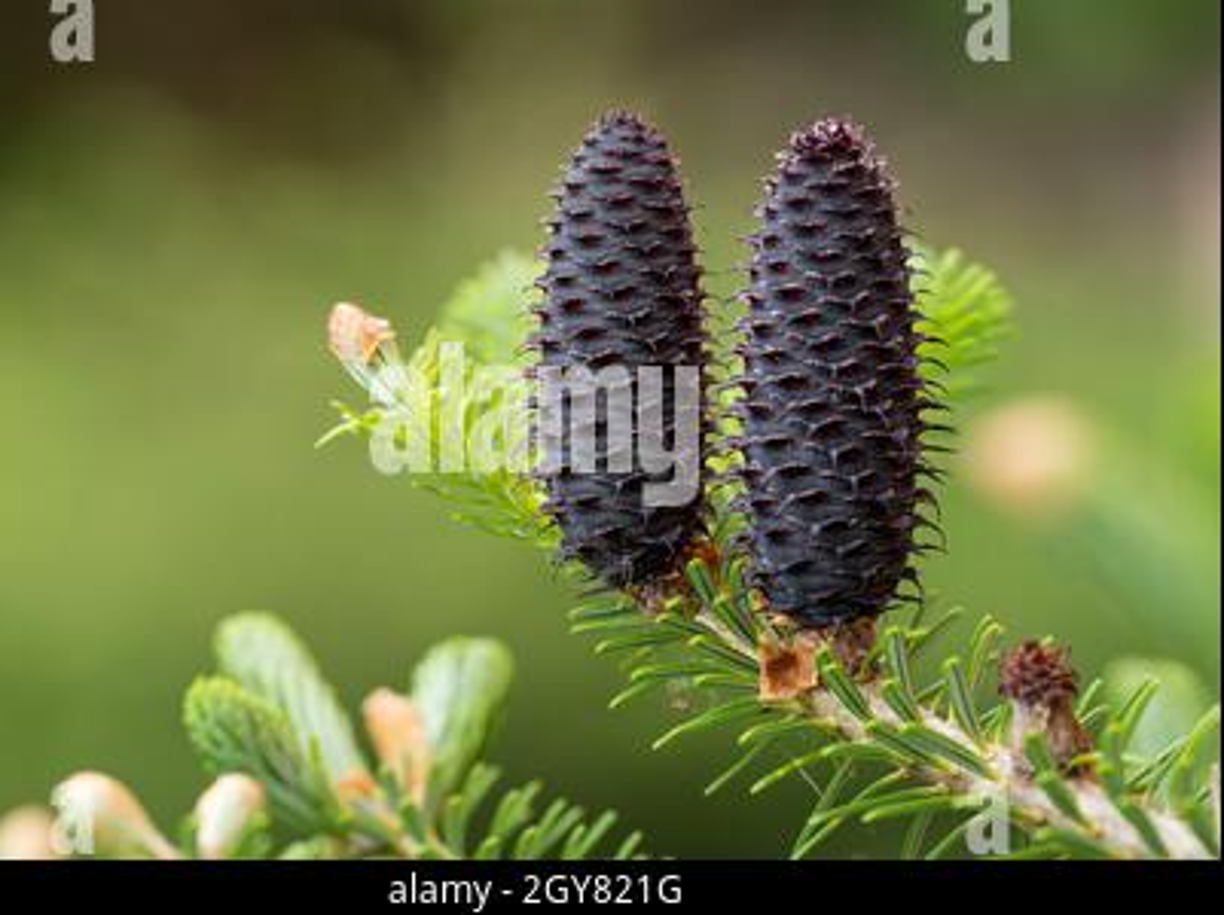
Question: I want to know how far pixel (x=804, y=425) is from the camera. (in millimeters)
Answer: about 334 mm

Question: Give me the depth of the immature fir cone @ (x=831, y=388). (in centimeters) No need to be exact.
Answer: about 33 cm

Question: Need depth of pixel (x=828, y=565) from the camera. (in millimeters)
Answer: about 338 mm

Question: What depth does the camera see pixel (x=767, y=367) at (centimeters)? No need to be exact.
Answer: about 34 cm

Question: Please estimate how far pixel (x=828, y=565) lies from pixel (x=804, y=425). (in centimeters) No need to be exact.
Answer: about 2 cm

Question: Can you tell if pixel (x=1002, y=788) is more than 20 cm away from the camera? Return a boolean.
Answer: true

